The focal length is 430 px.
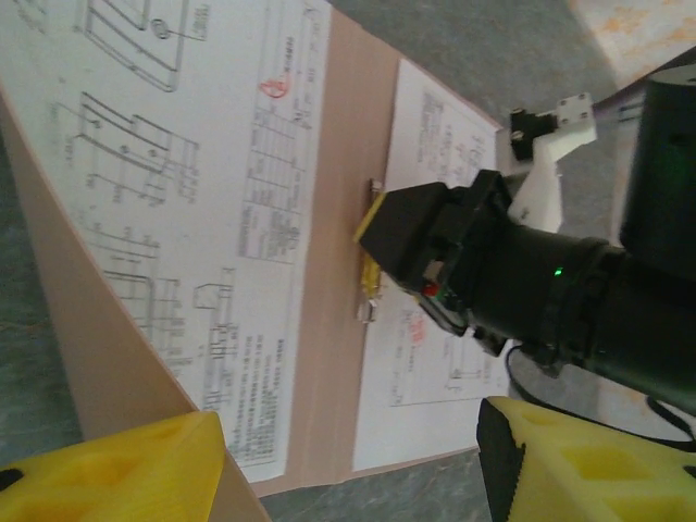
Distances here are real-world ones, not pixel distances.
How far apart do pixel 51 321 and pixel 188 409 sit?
0.372 ft

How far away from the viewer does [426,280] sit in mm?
197

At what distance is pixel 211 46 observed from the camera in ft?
0.727

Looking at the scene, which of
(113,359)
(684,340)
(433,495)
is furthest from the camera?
(433,495)

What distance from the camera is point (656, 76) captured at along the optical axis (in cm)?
12.9

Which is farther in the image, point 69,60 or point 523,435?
point 69,60

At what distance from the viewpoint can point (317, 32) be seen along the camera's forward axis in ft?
0.885

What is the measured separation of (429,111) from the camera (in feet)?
1.144

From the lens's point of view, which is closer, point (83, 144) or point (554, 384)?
point (83, 144)

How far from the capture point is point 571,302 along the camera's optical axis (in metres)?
0.171

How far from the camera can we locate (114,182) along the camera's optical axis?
0.190 meters

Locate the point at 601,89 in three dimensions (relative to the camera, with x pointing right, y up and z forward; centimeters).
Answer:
(38.6, 25.7, 63.1)

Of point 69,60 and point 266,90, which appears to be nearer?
point 69,60

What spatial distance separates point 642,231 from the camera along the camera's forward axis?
141 mm

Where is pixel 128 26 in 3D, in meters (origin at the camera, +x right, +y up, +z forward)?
(-0.098, 0.108, 0.195)

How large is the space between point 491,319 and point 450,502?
0.813 feet

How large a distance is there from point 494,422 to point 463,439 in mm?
332

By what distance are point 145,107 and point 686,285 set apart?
9.24 inches

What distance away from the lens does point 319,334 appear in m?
0.268

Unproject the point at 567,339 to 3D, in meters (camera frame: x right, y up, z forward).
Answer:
(0.092, -0.032, 0.173)

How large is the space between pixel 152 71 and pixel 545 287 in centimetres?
20.4

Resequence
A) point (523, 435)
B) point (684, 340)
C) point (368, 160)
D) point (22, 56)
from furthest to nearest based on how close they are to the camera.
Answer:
point (368, 160) → point (22, 56) → point (684, 340) → point (523, 435)

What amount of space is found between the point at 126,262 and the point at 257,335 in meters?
0.079
